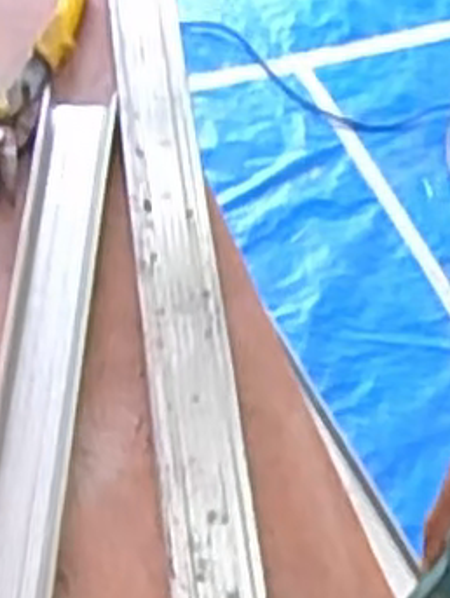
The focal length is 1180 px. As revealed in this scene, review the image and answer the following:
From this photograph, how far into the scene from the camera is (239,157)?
1.780m

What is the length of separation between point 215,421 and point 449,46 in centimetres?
140.5

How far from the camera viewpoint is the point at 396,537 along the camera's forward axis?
4.507ft

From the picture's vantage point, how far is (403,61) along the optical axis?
190.9 centimetres

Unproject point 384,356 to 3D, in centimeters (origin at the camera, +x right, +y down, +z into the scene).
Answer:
(21.0, 7.7, 156.2)

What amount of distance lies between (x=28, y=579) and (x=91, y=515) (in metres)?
0.054

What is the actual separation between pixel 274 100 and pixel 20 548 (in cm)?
132.6

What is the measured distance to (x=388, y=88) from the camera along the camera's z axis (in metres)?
1.880

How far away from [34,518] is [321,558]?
6.22 inches

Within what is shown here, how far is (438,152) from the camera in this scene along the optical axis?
5.915ft

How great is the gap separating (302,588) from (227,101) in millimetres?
1326

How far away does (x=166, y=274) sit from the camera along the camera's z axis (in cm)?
71.4

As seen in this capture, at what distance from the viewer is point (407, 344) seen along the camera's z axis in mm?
1581

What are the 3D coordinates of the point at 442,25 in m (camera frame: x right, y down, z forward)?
(0.347, -0.435, 1.959)

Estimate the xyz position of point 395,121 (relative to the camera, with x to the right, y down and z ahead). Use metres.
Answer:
(0.257, -0.267, 1.838)

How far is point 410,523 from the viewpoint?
1.417m

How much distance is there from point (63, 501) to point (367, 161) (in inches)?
48.06

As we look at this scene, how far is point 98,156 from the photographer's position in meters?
0.800
